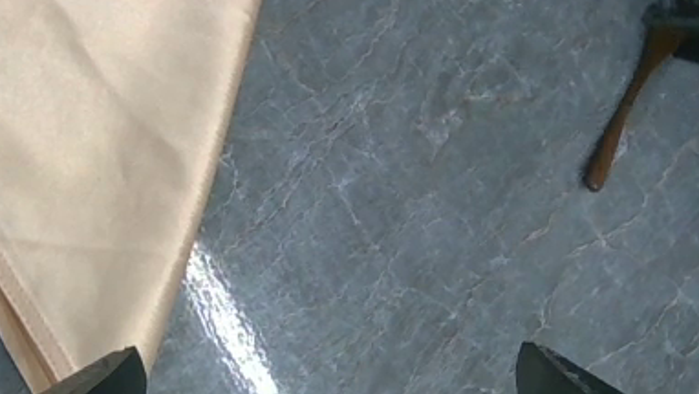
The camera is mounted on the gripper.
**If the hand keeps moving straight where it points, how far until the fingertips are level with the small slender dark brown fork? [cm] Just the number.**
32.7

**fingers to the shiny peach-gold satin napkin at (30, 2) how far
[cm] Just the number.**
22.5

